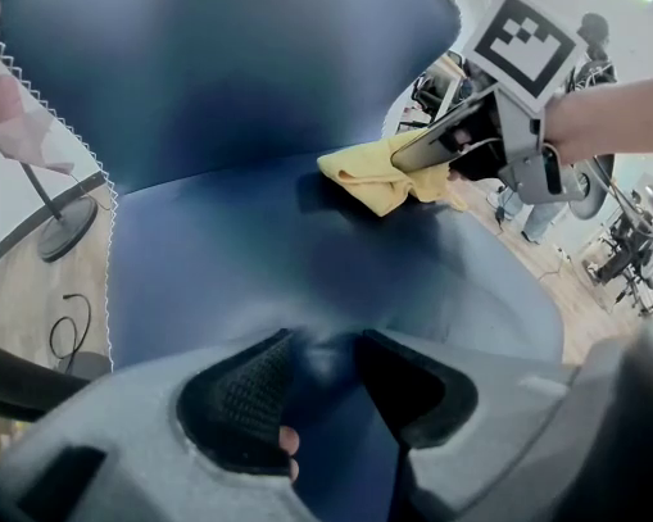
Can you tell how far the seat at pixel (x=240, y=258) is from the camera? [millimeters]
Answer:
125 mm
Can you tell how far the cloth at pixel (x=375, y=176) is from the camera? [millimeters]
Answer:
175 mm
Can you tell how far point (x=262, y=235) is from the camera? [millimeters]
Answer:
140 mm
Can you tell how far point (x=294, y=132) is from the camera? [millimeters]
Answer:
198 mm
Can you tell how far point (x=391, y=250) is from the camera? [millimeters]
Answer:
159 mm
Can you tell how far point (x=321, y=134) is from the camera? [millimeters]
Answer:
219 mm
